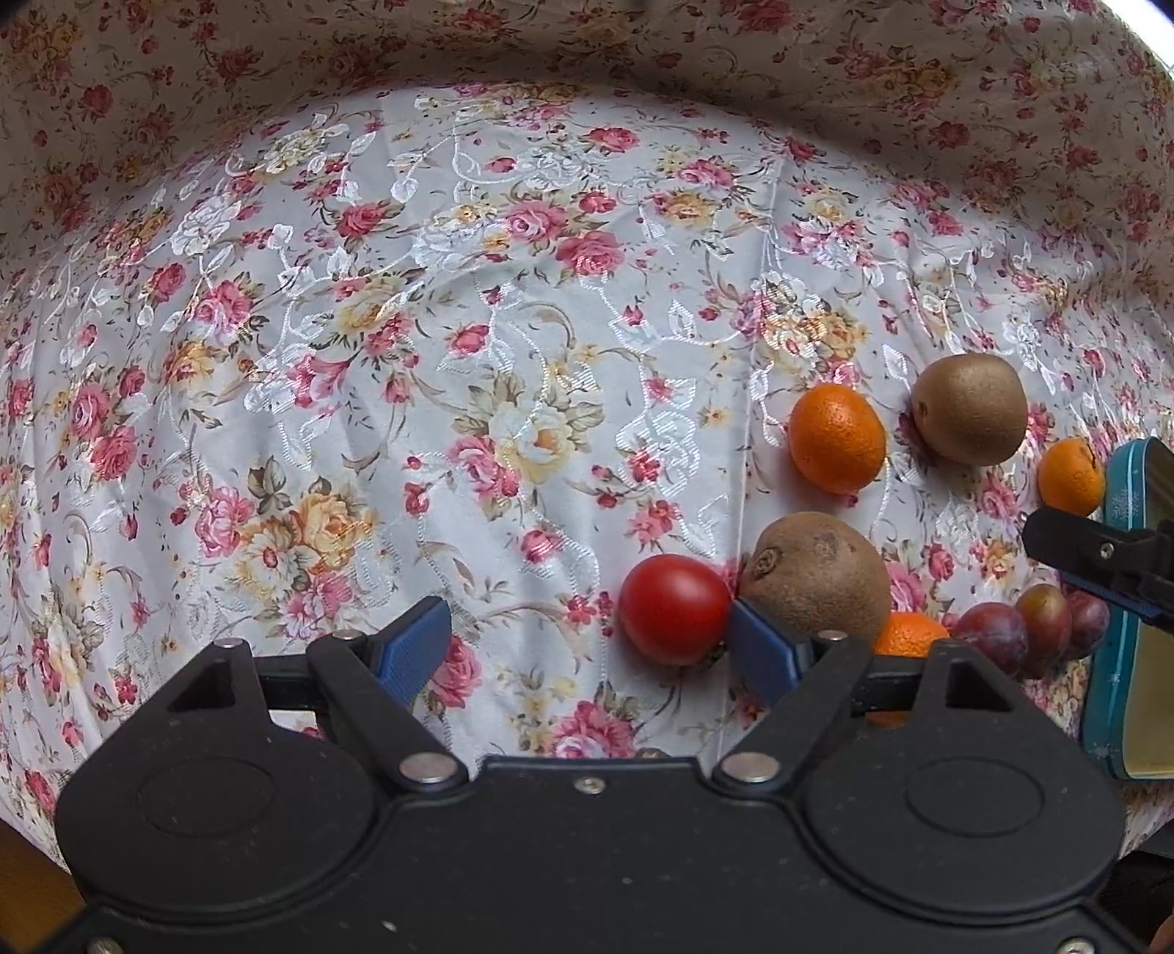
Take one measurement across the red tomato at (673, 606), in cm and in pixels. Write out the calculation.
Actual size ~ 3.4 cm
Opposite edges: (659, 663), (686, 557)
Size in pixels = sqrt((686 - 659)**2 + (663 - 557)**2) = 109 px
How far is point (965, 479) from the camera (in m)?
0.213
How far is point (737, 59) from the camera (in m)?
0.251
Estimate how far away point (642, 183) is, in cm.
24.0
